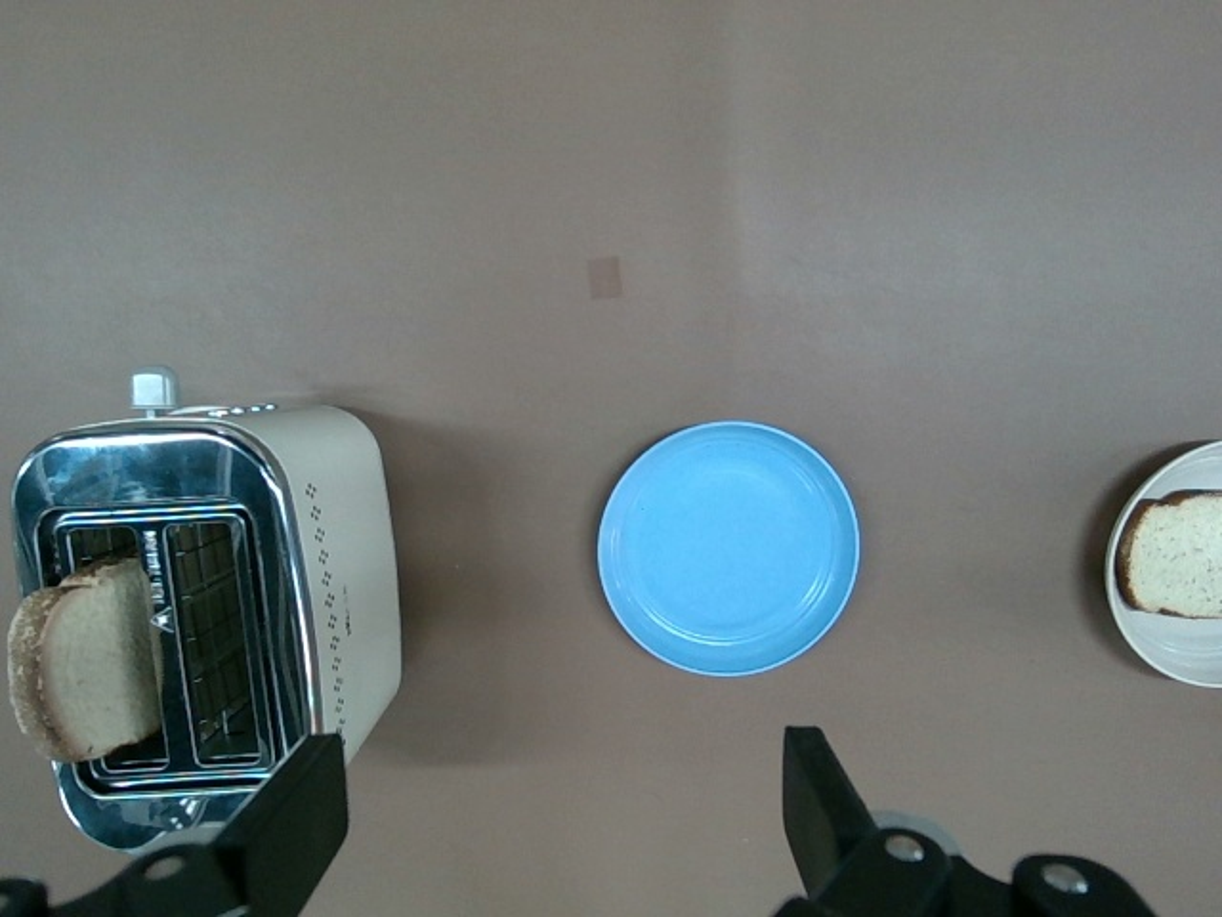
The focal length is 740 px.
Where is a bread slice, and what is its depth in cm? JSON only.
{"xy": [83, 669], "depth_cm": 37.9}
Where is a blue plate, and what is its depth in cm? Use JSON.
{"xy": [728, 535], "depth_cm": 57.5}
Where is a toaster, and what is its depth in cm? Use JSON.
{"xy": [252, 511], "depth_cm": 39.2}
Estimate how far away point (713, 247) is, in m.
0.551
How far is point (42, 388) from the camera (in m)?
0.562
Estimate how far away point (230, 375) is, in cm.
56.2
